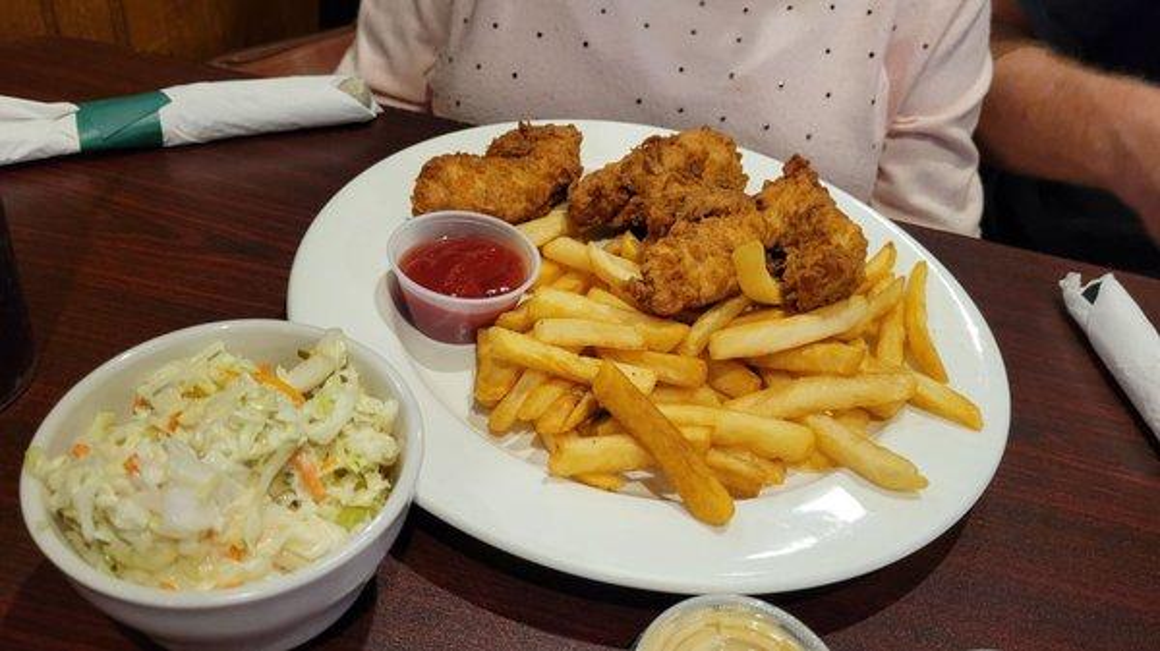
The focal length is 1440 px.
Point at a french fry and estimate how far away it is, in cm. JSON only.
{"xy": [826, 395], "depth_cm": 59.0}
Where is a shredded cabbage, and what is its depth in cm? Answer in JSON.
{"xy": [227, 470], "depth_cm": 45.5}
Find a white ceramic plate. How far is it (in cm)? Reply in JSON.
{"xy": [648, 526], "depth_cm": 54.4}
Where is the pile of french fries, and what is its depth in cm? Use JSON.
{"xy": [710, 375], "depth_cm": 61.8}
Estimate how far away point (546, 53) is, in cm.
80.8
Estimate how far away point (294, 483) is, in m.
0.47
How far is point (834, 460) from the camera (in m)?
0.58
